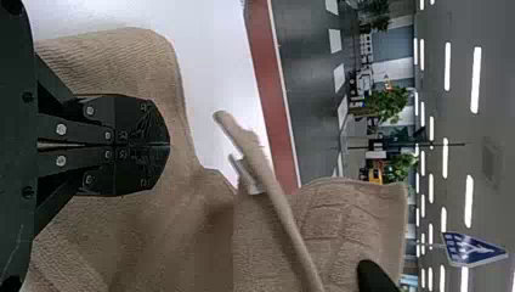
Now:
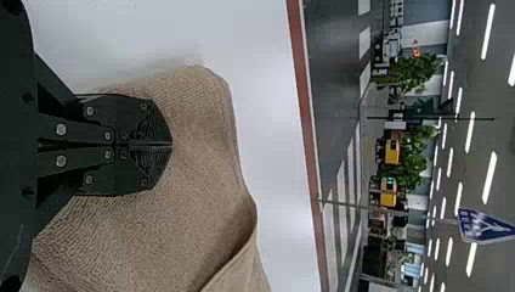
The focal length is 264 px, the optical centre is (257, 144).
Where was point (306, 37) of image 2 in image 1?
[283, 73]
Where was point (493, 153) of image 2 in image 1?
[469, 177]
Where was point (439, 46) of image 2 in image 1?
[407, 80]
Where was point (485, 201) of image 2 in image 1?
[468, 224]
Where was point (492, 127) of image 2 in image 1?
[465, 151]
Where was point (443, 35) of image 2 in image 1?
[410, 70]
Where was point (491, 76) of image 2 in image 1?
[456, 104]
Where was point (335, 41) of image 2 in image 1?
[311, 77]
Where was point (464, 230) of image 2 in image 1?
[451, 253]
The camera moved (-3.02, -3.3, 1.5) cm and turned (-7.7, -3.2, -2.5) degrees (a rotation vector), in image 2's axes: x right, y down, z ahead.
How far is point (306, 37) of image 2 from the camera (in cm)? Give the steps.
Match in image 1: (283, 73)
Lens distortion: small
With the camera's turn undone = (283, 73) rotated by (7.7, 3.2, 2.5) degrees = (304, 34)
Shift in y = 34 - 37 = -3 px, too small to triangulate
Estimated depth ≈ 294.5 cm
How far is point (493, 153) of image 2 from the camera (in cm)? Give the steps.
Match in image 1: (469, 177)
Lens distortion: small
With the camera's turn undone = (469, 177) rotated by (7.7, 3.2, 2.5) degrees = (491, 152)
Shift in x = 491 - 493 = -2 px, too small to triangulate
Estimated depth ≈ 553.0 cm
